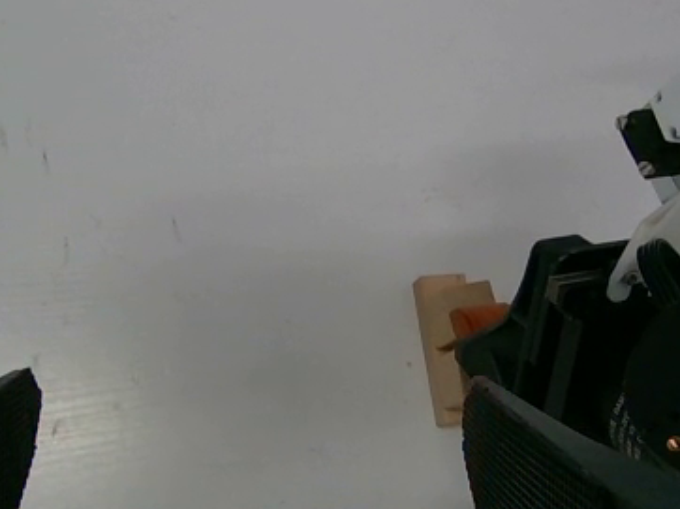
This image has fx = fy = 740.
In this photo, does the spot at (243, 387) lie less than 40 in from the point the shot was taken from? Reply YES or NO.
YES

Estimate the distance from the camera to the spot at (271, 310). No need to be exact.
17 in

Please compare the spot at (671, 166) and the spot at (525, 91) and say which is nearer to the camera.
the spot at (671, 166)

